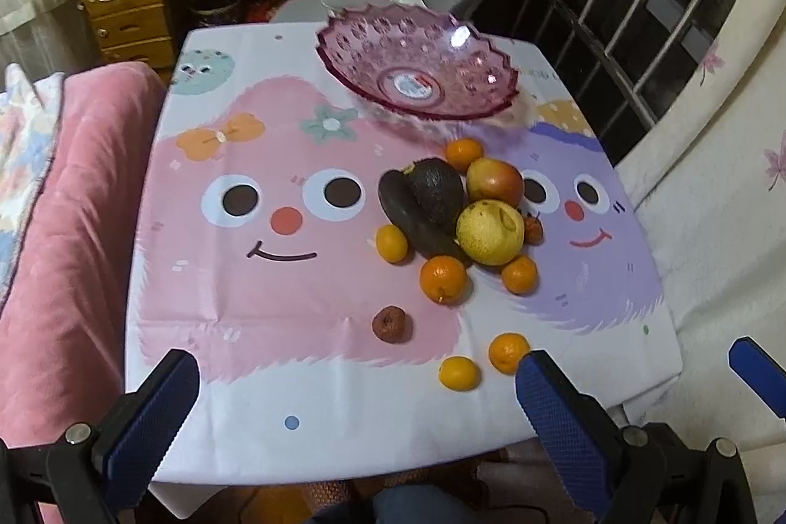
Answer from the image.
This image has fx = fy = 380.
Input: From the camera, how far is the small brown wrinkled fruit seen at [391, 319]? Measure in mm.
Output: Approximately 336mm
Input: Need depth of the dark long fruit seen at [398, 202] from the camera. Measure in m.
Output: Approximately 0.378m
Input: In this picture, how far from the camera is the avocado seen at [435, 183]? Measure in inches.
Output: Approximately 14.8in
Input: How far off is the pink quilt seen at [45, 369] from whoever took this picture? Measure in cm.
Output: Approximately 40.1cm
